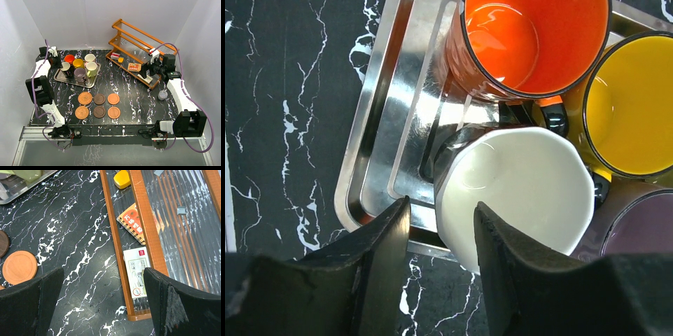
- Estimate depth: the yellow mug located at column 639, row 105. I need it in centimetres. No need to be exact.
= 21
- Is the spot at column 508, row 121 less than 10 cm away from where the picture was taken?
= No.
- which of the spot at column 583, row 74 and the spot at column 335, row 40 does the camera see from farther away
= spot at column 335, row 40
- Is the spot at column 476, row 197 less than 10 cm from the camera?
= No.
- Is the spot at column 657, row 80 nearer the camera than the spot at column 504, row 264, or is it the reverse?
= spot at column 504, row 264
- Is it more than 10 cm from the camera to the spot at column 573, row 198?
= Yes.
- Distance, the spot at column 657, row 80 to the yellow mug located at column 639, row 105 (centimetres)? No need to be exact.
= 3
